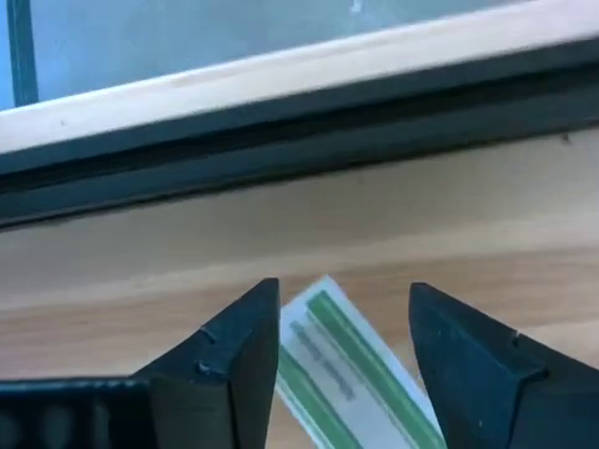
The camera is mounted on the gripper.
The distance from the camera to the narrow green-and-white strip seen at (338,367) is 12.0 cm.
Between the surface at (436,313) and the black frame rail seen at (308,119), the object deeper in the scene is the black frame rail seen at (308,119).
Seen from the camera, the surface at (582,75) lies at a depth of 10.1 cm.
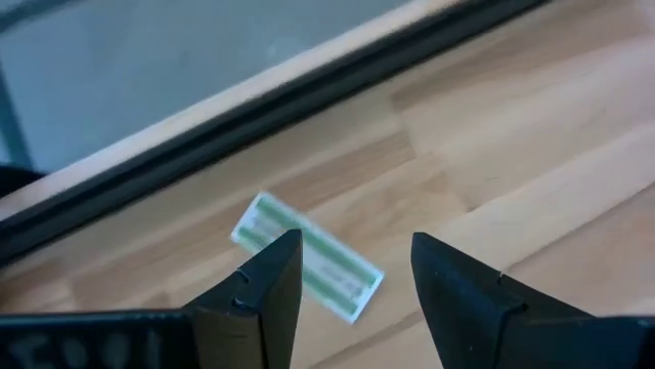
The distance from the camera to the surface at (396,169) is 20.6 cm.
Seen from the camera, the surface at (552,74) lies at a depth of 21.0 cm.
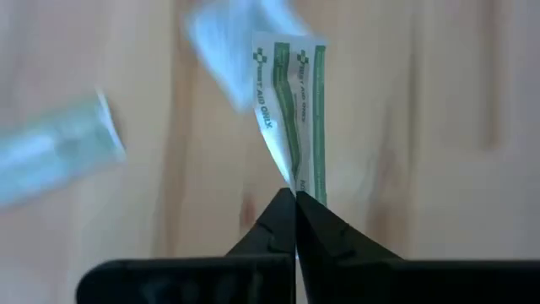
The distance from the camera to the surface at (114,288) is 3.6 cm.
Seen from the camera, the green-and-white strip seen at (299,119) lies at a depth of 10.7 cm.
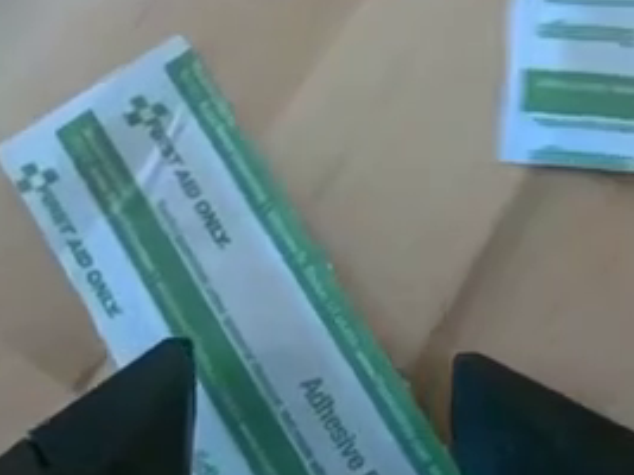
The distance from the camera to the green-and-white adhesive bandage strip seen at (229,331) is 11.5 cm.
Seen from the camera, the surface at (309,428) lies at a depth of 11.2 cm.
